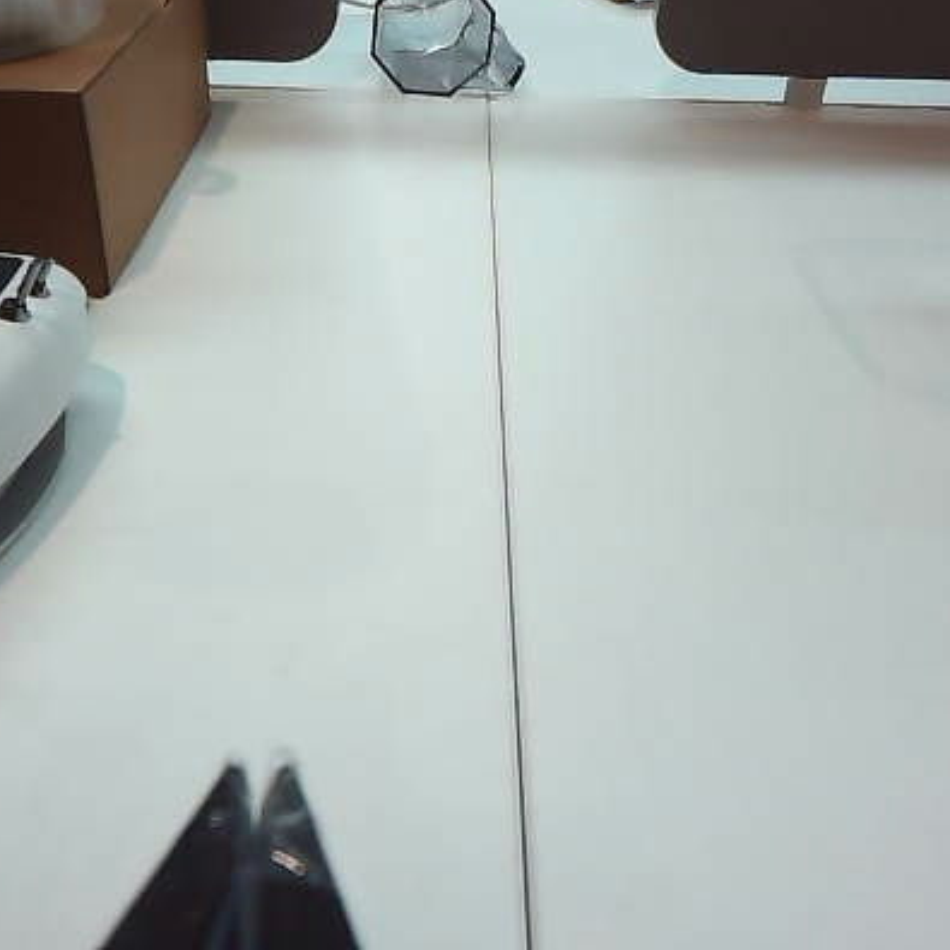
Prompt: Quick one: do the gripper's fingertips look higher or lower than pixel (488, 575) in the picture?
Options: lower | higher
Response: lower

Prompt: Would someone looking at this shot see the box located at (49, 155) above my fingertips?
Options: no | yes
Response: yes

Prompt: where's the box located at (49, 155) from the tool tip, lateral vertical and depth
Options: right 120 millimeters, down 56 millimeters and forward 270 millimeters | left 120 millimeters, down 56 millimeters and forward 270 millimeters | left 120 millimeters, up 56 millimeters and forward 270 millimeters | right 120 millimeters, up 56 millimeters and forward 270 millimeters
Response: left 120 millimeters, up 56 millimeters and forward 270 millimeters

